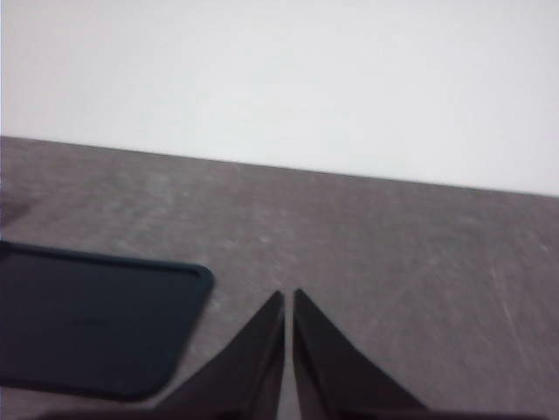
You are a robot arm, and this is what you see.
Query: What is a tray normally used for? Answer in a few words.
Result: Holding or carrying items
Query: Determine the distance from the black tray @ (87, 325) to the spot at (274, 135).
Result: roughly 46.0 centimeters
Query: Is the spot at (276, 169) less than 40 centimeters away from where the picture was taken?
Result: no
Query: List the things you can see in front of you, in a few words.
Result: Dark tray, grey surface, white wall, gripper fingers
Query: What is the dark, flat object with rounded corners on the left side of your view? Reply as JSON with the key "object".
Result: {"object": "tray"}
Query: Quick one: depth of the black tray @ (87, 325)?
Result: roughly 33.3 centimeters
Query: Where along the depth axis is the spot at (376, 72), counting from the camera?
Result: roughly 64.6 centimeters
